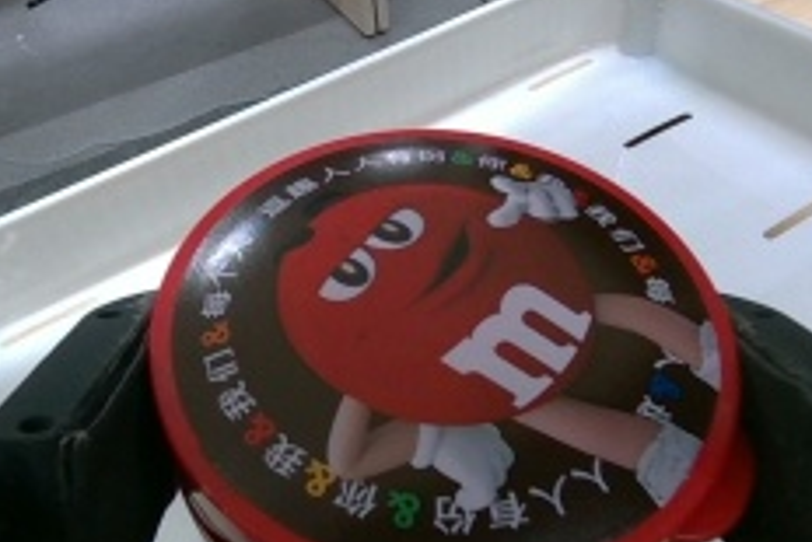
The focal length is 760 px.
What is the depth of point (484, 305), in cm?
8.5
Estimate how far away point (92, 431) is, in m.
0.070
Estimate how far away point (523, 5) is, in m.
0.310
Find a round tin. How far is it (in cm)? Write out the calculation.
Location: (442, 337)
Opposite edges: (178, 453), (732, 350)
Apparent size = sqrt((732 - 178)^2 + (453 - 350)^2) = 563 px
Real size: about 6.0 cm
Distance = focal length * real size / apparent size = 760 * 6.0 / 563 = 8.1 cm
